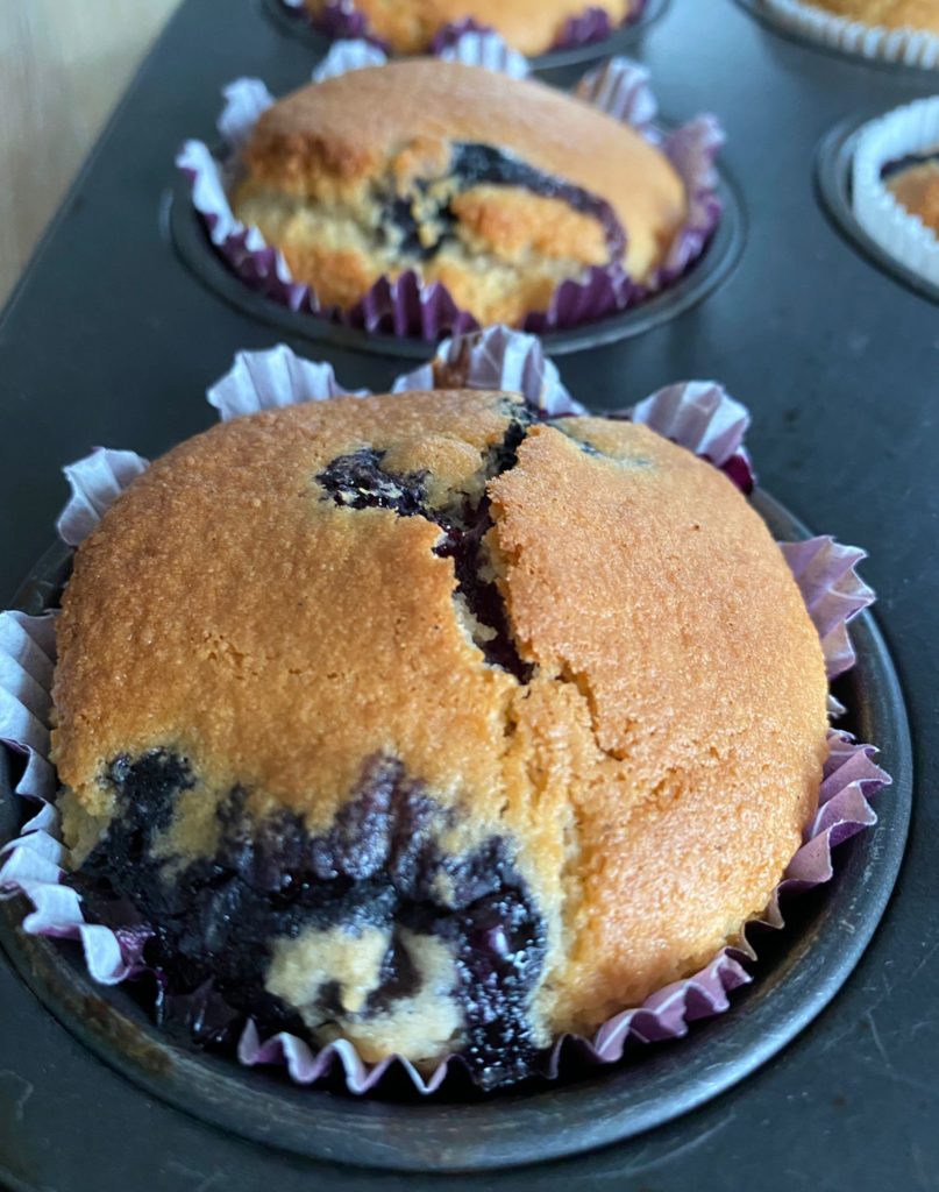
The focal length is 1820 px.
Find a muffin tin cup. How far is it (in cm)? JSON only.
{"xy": [417, 348], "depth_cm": 21.8}
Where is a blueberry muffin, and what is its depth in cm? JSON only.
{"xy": [435, 724], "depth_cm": 16.1}
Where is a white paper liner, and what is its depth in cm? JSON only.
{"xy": [434, 297], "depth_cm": 21.7}
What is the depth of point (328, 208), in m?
0.23
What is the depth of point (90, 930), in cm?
15.8
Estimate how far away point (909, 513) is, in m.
0.20
